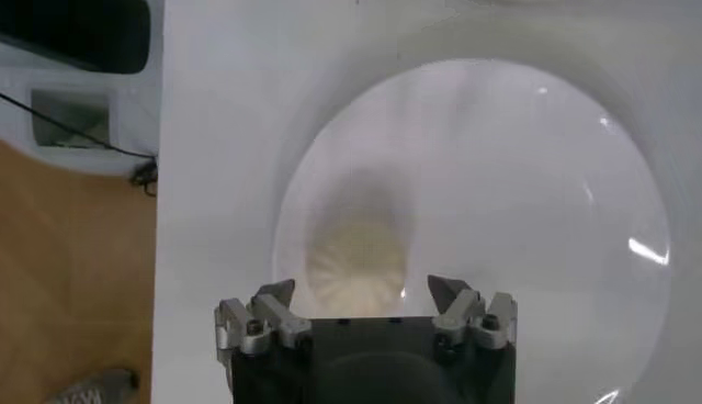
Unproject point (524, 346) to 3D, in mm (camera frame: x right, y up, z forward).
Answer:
(148, -119, 310)

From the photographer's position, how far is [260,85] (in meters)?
0.302

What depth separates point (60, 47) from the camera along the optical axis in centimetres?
70.1

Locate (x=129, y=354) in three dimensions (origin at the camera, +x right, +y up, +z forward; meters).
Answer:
(-0.663, -0.431, 1.061)

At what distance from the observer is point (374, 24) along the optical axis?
304 mm

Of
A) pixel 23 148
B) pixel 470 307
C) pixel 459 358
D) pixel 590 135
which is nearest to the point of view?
pixel 459 358

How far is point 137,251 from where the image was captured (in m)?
1.052

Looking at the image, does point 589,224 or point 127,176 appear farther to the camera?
point 127,176

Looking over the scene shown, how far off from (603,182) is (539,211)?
0.182 ft

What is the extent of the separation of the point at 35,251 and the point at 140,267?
0.311m

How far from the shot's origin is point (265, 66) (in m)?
0.302

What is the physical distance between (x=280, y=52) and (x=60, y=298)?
1165 mm

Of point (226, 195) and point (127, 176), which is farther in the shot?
point (127, 176)

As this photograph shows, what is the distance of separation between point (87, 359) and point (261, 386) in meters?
1.252

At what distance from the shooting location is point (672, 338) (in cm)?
31.6

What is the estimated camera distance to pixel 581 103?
285 mm

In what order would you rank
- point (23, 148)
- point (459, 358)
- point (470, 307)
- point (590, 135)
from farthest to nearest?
point (23, 148), point (590, 135), point (470, 307), point (459, 358)

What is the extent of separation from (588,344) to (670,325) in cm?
8.0

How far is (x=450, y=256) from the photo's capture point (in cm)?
30.6

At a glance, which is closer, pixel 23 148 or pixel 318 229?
pixel 318 229

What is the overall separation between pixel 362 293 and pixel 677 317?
0.920 feet

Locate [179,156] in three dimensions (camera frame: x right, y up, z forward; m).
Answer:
(-0.146, 0.044, 0.301)

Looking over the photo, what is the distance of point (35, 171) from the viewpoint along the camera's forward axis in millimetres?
1041
